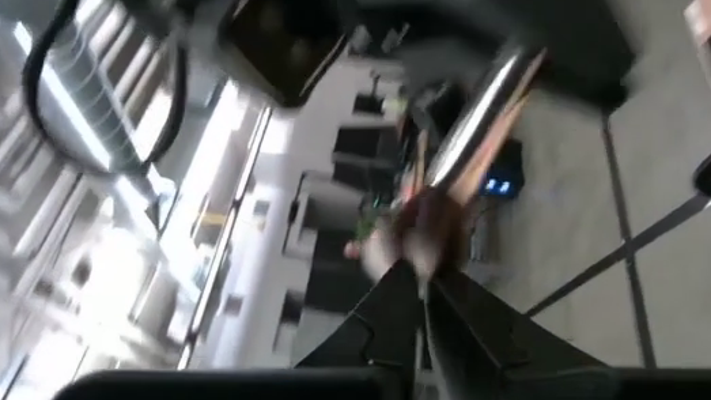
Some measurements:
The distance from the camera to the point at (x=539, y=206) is 10.9 feet.
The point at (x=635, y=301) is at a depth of 6.5 feet.
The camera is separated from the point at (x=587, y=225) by 8.3 feet.
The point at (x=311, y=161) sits 16.0 feet from the camera.
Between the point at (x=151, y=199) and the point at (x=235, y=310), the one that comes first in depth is the point at (x=151, y=199).
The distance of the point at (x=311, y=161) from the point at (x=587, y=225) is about 10.0 feet.
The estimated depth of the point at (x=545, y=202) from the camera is 10.5 feet.
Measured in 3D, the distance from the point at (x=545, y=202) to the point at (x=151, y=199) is 9.4 feet.
